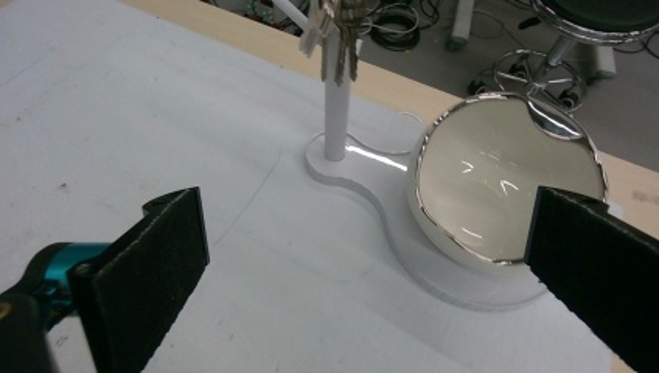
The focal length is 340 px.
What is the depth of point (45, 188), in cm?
32.3
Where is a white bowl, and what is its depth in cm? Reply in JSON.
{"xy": [504, 145], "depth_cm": 28.2}
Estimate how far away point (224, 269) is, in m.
0.289
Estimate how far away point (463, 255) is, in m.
0.240
